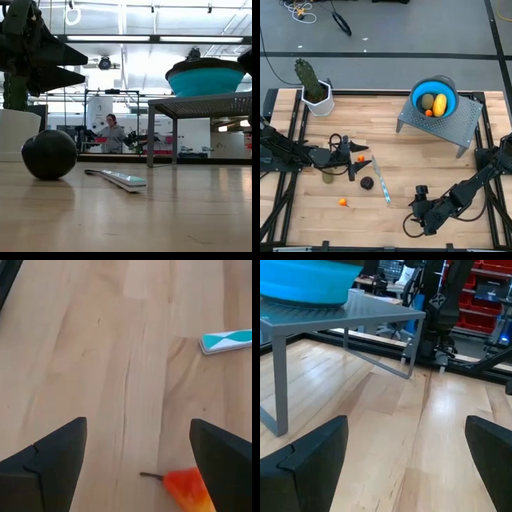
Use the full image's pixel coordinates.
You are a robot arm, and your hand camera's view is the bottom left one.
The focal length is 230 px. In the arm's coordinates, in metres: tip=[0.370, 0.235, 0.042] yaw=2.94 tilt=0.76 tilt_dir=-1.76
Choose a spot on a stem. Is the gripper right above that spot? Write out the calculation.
Stem: at (153, 475)
Going straight down, the gripper lands at: (137, 443)
Gap right in the picture ≈ 0.010 m
Gap up in the picture ≈ -0.021 m
Picture right, in the arm's axes = (cos(yaw), sin(yaw)) = (cos(2.94), sin(2.94)) = (-0.980, 0.200)
Picture up, in the arm's axes = (-sin(yaw), cos(yaw)) = (-0.200, -0.980)
Move = gap right × picture right + gap up × picture up = 0.010 × (-0.980, 0.200) + (-0.021) × (-0.200, -0.980) = (-0.006, 0.023) m
Goal = tip + move = (0.370, 0.235) + (-0.006, 0.023) = (0.364, 0.258) m
Distance to move = √((-0.006)² + 0.023²) = 0.024 m
Lined up (within 0.02 m)? 0.024 ≥ 0.02, so no
